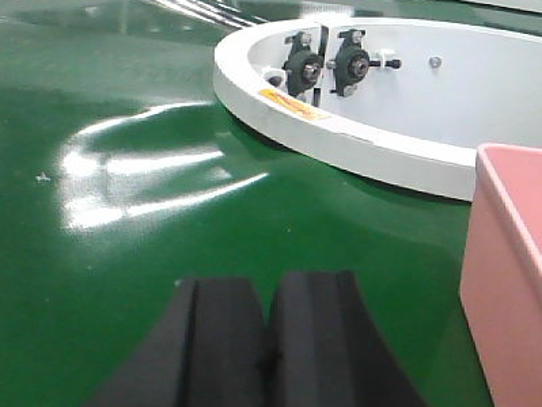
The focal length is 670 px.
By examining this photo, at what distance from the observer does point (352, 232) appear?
0.499 metres

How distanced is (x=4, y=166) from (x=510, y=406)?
403mm

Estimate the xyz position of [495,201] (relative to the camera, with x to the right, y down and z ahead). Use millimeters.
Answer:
(118, -1, 357)

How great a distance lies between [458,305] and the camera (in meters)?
0.431

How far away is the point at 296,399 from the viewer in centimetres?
8.8

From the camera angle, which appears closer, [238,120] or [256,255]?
[256,255]

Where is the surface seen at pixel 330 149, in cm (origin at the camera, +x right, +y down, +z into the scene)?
(5.2, -4.7, 58.2)

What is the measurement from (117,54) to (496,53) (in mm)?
596

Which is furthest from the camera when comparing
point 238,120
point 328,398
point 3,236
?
point 238,120

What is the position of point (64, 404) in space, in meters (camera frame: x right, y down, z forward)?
(-0.096, 0.094, 0.324)

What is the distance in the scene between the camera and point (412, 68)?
42.47 inches

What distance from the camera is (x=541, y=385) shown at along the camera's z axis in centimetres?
28.4

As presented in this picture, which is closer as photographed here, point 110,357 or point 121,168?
point 110,357

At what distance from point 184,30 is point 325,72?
8.92 inches

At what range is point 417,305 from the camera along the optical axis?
1.398 feet

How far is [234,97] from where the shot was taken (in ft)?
2.180

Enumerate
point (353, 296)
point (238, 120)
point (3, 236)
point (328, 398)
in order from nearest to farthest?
1. point (328, 398)
2. point (353, 296)
3. point (3, 236)
4. point (238, 120)

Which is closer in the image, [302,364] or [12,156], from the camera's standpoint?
[302,364]

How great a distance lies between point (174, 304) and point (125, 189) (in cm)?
42.0

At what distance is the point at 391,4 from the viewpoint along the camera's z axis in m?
1.418

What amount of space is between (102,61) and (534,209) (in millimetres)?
573

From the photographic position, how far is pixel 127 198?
50.8 centimetres

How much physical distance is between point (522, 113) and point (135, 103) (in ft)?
2.147
